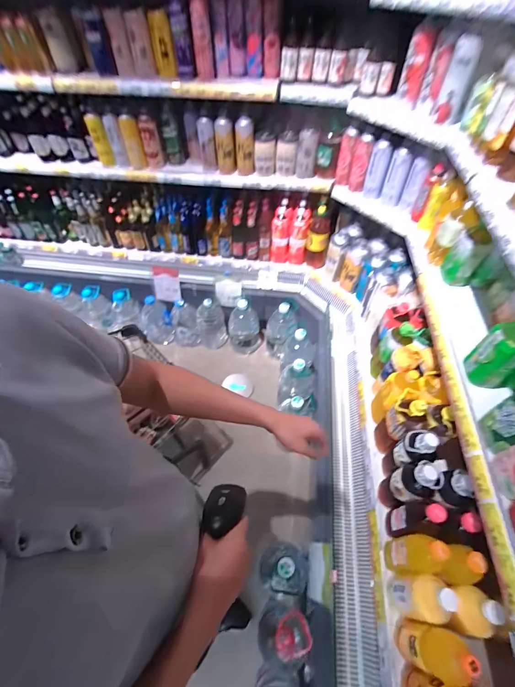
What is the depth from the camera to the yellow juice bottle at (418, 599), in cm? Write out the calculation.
Edge pixels: (387, 591), (457, 604)
Real size parallel to the image plane ≈ 17.9 cm
Size in the image = √((457 − 387)² + (604 − 591)²) = 71 px
Focal length ≈ 310 px
Distance = focal length × real size ÷ size in the image = 310 × 17.9 ÷ 71 = 78.2 cm
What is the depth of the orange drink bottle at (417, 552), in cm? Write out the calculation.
Edge pixels: (384, 554), (450, 554)
Real size parallel to the image plane ≈ 18.1 cm
Size in the image = 450 − 384 = 66 px
Distance = focal length × real size ÷ size in the image = 310 × 18.1 ÷ 66 = 85.0 cm
